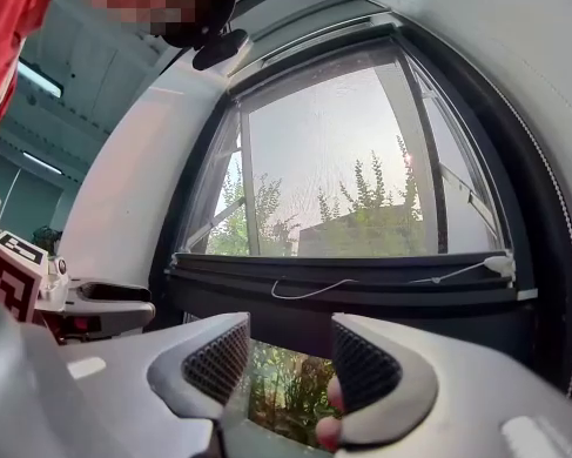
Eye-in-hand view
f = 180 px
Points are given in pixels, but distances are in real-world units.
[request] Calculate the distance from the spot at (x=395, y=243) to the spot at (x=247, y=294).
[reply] 0.454 m
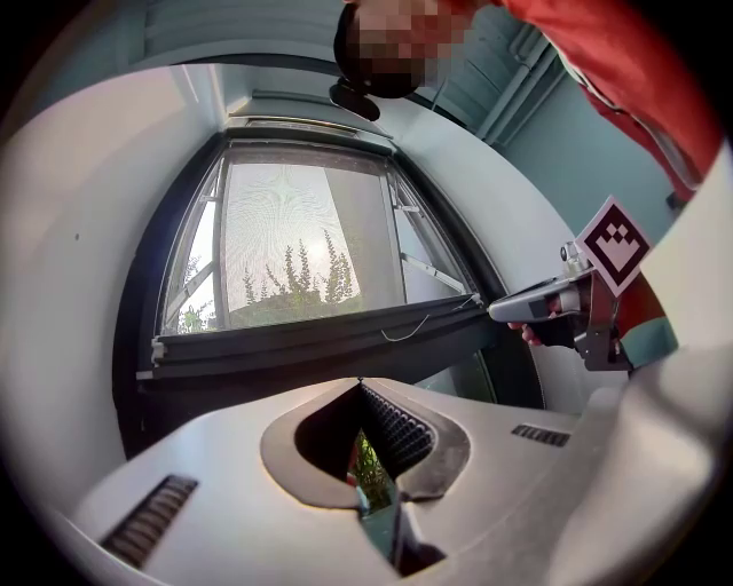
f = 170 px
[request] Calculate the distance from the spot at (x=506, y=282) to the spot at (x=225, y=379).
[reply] 0.628 m
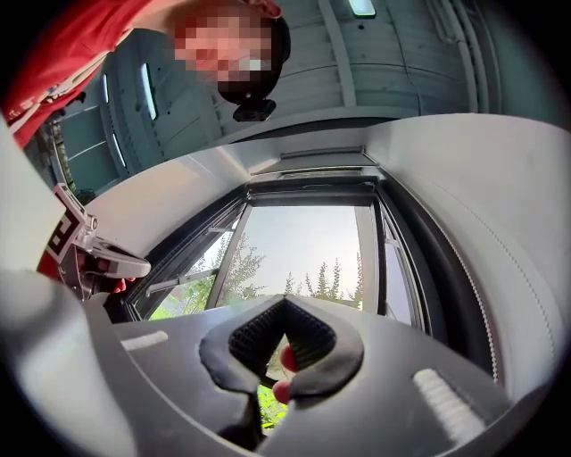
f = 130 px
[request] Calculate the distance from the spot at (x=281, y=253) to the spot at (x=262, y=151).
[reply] 0.786 m
